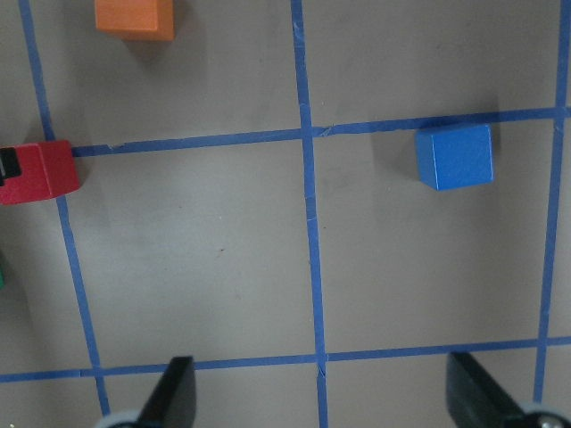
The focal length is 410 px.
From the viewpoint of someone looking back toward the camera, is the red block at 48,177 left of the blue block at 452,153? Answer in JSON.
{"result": "no"}
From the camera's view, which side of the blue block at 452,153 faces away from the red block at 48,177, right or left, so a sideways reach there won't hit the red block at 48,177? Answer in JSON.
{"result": "right"}
